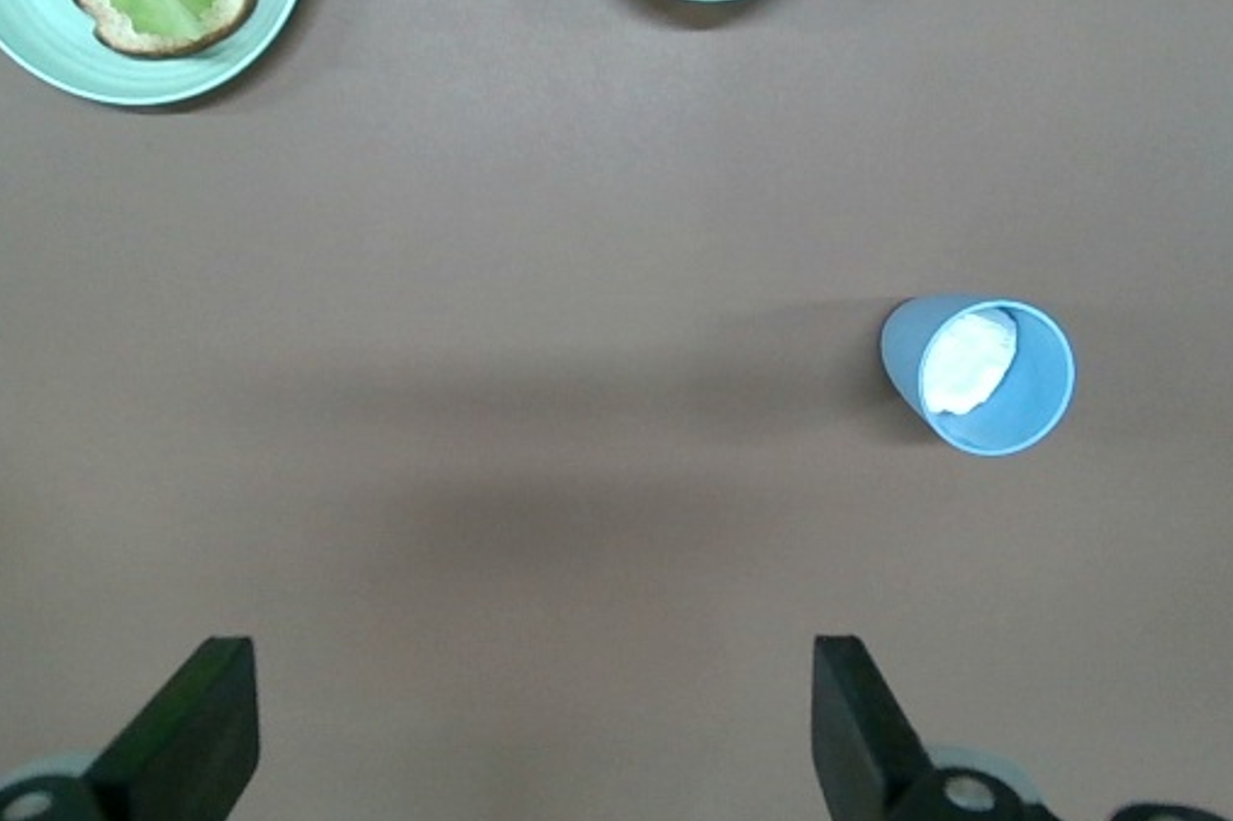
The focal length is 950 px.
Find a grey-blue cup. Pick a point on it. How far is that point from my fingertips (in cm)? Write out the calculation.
Where the fingertips would meet: pixel (538, 657), depth: about 16.4 cm
Grey-blue cup: pixel (1019, 412), depth: about 50.2 cm
Ahead = object depth - fingertip depth = 50.2 - 16.4 = 33.8 cm
Right of the fingertips: about 23.6 cm
Down from the fingertips: about -0.2 cm
Total distance = sqrt(ahead^2 + right^2 + down^2) = sqrt(33.8^2 + 23.6^2 + (-0.2)^2) = 41.2 cm
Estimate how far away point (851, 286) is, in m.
0.558
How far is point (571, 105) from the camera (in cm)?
54.0
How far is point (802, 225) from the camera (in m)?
0.552
